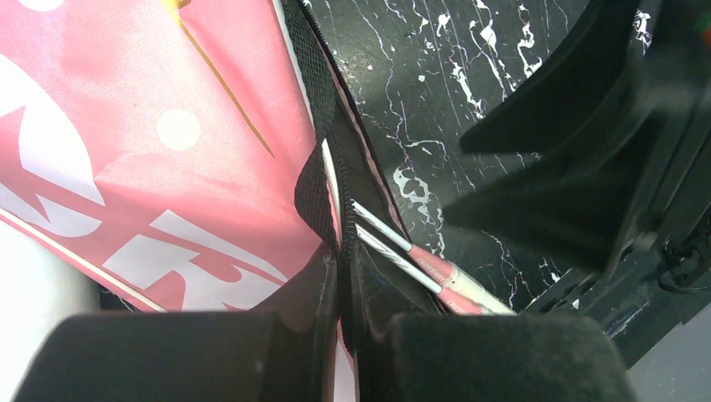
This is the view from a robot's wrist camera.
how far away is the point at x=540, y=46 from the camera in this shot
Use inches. Estimated at 13.8 in.
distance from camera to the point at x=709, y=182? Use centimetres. 11.6 cm, roughly.
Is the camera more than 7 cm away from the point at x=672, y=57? Yes.
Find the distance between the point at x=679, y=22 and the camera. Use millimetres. Around 112 mm.
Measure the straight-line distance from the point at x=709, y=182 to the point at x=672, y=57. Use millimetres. Roughly 43 mm.
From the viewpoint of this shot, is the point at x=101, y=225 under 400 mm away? Yes.
